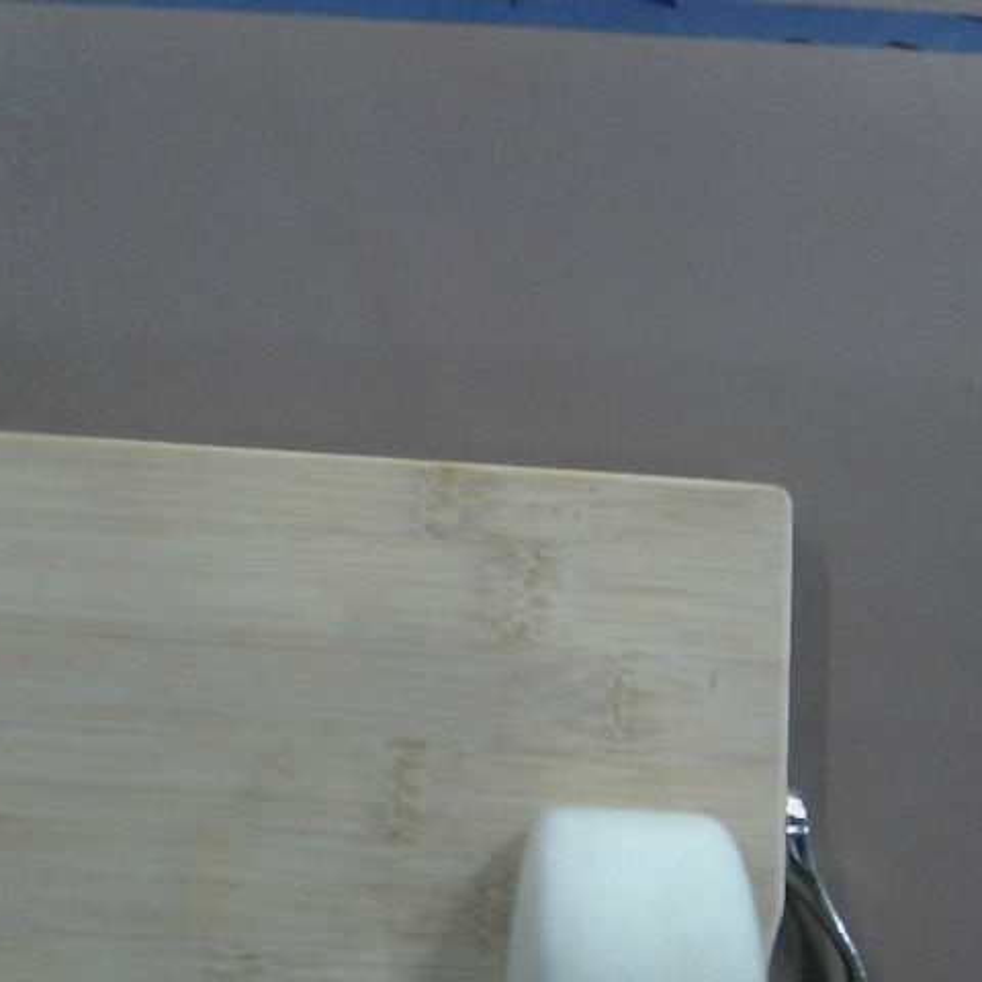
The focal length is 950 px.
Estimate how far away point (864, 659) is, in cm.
19.6
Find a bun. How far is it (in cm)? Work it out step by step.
Location: (635, 895)
Edges: (516, 895), (751, 895)
Apparent size = 751 - 516 = 235 px
Real size: about 3.7 cm
Distance = focal length * real size / apparent size = 950 * 3.7 / 235 = 15.0 cm
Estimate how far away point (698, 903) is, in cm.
14.4
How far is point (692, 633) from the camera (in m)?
0.181
